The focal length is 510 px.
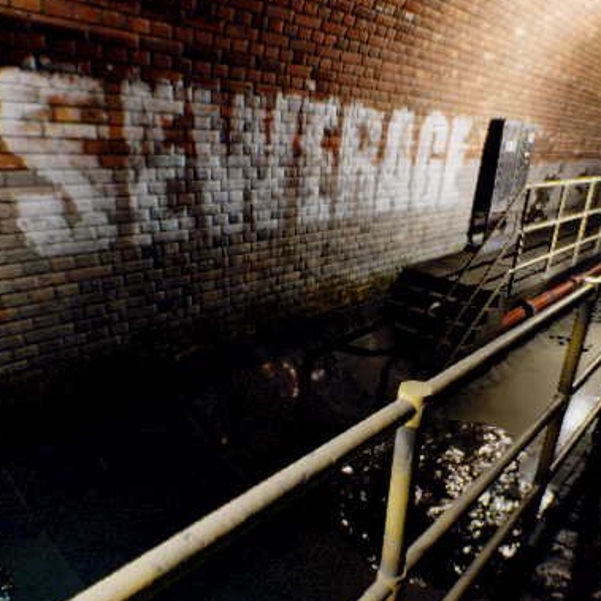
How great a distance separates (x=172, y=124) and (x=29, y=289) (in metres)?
1.50

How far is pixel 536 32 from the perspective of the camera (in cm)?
661

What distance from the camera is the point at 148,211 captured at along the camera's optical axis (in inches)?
159

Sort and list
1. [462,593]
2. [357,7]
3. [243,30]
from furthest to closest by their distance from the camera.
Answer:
[357,7] > [243,30] > [462,593]

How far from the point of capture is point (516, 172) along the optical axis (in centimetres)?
770

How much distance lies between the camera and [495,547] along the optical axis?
1.80 m

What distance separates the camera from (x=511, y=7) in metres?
5.85

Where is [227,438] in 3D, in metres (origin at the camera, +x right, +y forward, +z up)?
(-0.57, 4.26, -1.16)

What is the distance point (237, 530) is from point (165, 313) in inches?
150

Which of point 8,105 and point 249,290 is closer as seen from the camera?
point 8,105

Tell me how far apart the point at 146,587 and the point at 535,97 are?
8971 millimetres

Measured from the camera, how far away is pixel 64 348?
153 inches

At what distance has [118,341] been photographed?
163 inches

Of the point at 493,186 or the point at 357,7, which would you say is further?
the point at 493,186

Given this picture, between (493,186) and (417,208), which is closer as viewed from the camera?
(417,208)

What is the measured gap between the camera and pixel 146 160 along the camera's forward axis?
393 cm

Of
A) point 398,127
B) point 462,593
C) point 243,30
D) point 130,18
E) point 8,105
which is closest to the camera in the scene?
point 462,593

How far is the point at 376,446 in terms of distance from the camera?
4446mm

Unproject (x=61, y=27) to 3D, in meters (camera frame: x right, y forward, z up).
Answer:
(-1.32, 3.33, 1.54)

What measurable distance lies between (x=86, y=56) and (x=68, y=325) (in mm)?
1732

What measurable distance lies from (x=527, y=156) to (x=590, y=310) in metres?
6.82

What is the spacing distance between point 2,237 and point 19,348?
733 millimetres

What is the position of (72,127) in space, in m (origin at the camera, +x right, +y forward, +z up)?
(-1.37, 3.54, 1.05)
